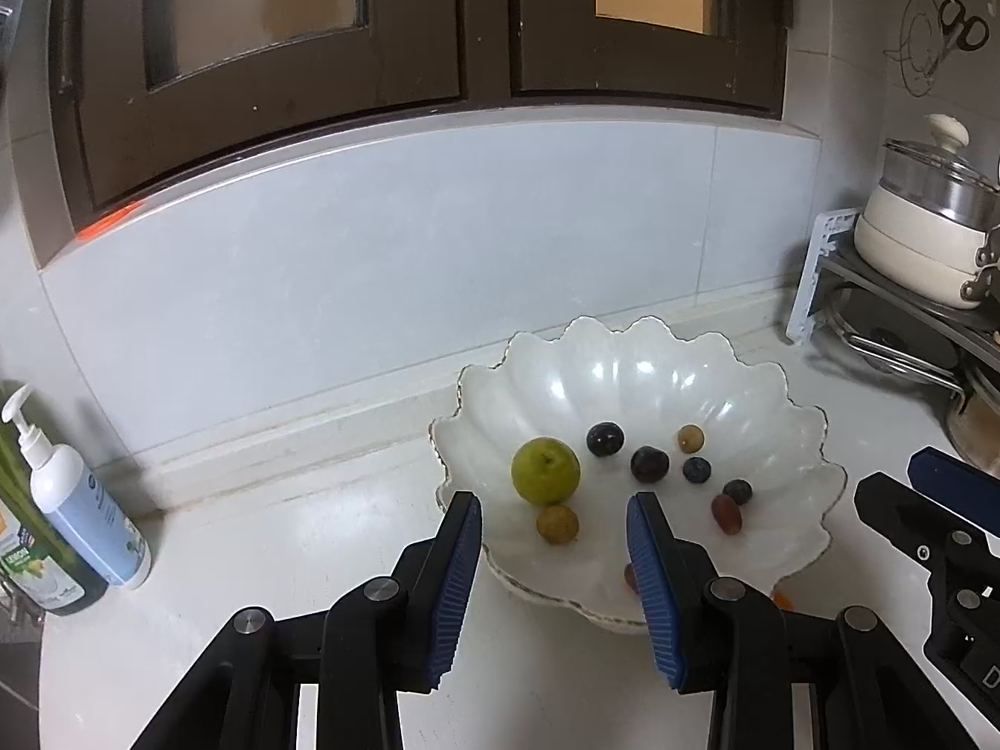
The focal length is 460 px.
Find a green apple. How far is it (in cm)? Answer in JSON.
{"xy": [544, 467], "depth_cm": 30.2}
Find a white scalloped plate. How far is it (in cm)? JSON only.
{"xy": [647, 380], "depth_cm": 40.6}
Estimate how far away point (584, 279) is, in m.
0.401
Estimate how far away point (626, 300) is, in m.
0.436
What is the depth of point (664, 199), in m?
0.387
